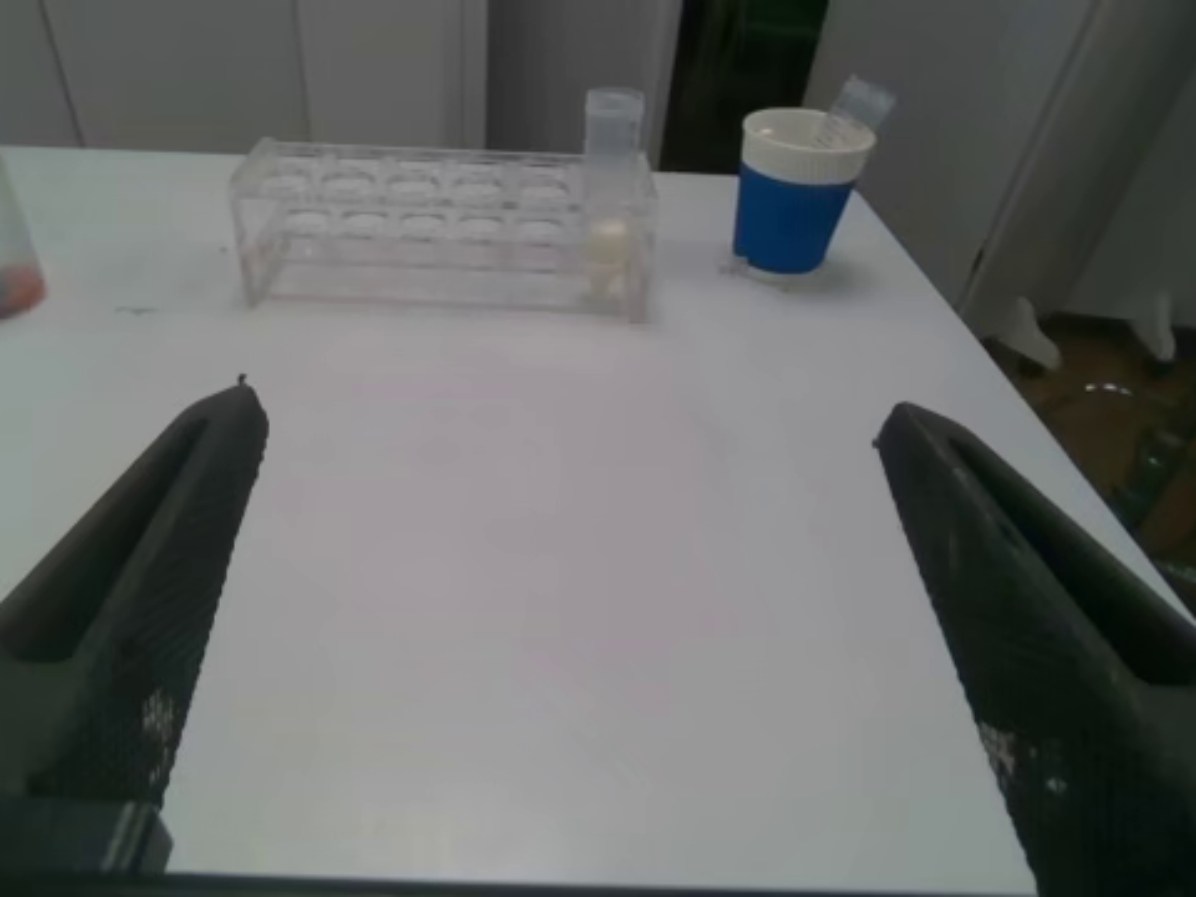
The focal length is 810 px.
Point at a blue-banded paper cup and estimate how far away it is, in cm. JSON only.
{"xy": [806, 153], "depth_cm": 46.2}
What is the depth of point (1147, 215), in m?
1.69
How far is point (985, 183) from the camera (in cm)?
146.9
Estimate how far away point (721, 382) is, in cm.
43.3
